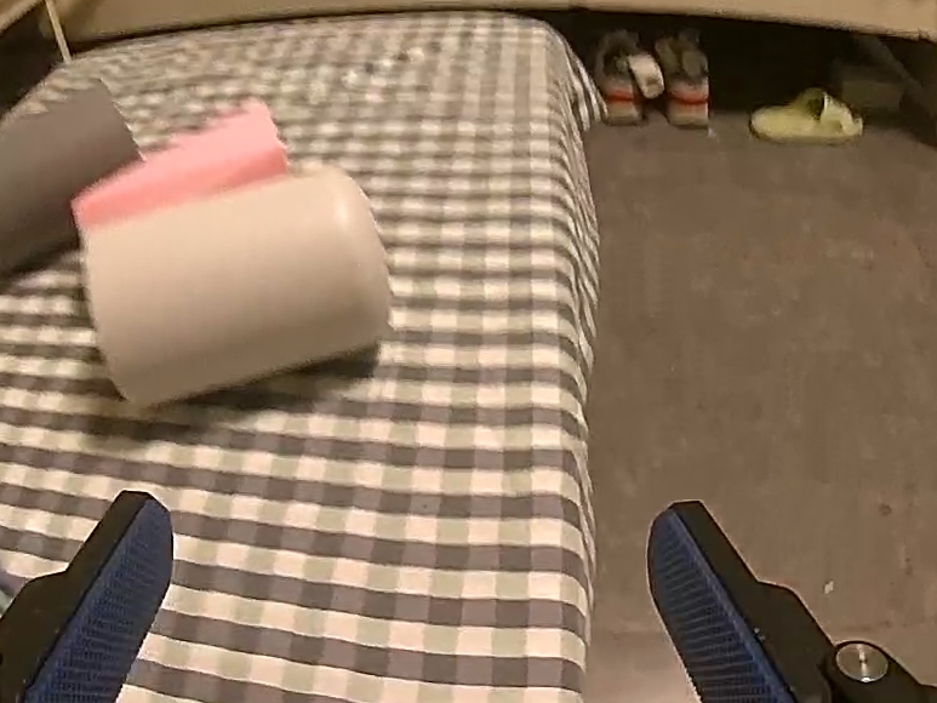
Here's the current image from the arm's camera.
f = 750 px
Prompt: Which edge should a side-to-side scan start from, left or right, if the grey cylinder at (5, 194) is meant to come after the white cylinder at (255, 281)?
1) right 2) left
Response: 1

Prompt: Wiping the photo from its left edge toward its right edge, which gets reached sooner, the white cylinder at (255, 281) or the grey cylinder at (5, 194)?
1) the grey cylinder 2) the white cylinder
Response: 1

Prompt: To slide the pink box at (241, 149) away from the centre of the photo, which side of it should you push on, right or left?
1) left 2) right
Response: 2

